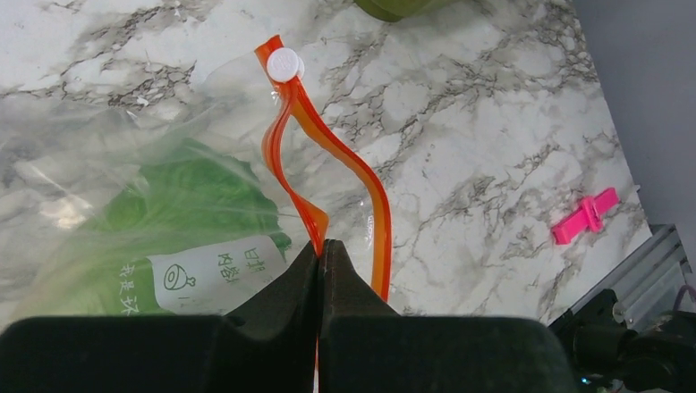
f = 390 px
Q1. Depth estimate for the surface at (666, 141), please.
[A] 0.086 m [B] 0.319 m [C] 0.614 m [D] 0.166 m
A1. C

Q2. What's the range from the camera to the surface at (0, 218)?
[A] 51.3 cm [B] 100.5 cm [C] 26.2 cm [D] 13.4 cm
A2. C

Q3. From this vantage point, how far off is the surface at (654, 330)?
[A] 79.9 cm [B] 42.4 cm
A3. B

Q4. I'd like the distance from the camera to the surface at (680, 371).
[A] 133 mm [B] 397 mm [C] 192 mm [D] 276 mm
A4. B

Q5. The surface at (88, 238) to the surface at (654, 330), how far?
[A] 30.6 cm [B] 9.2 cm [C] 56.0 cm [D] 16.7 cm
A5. C

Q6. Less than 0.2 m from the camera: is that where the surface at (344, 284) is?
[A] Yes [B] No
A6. A

